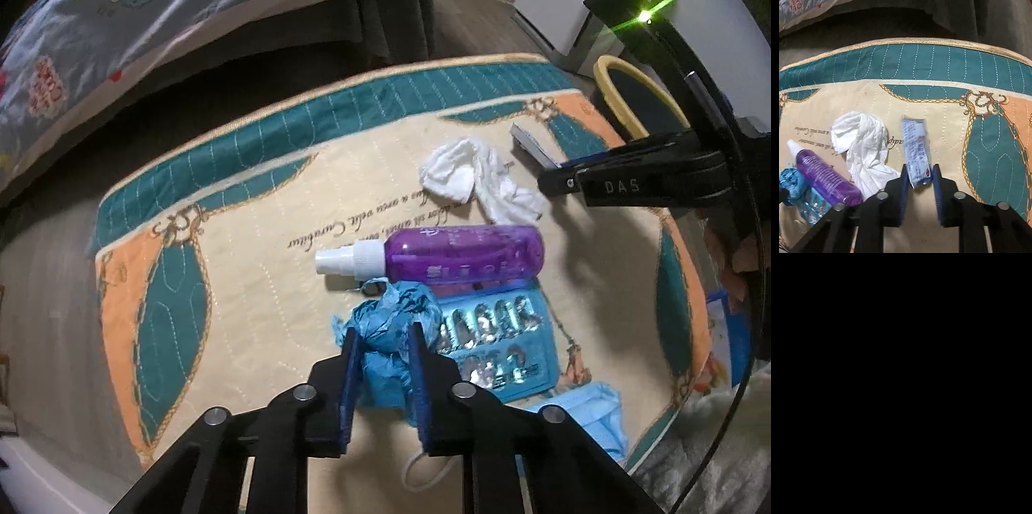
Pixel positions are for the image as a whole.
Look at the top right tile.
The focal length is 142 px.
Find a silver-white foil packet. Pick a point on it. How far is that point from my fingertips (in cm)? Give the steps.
Where the fingertips would meet: pixel (922, 174), depth ≈ 12.9 cm
Silver-white foil packet: pixel (914, 141), depth ≈ 12.5 cm
Forward = object depth - fingertip depth = 12.5 - 12.9 = -0.4 cm
Right of the fingertips ≈ -0.7 cm
Down from the fingertips ≈ -3.1 cm
Distance = √(forward² + right² + down²) = √((-0.4)² + (-0.7)² + (-3.1)²) = 3.2 cm
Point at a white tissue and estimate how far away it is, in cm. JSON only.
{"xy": [862, 138], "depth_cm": 12.2}
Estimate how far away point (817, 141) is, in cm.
14.2
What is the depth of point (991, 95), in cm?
13.3
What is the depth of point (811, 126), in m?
0.146
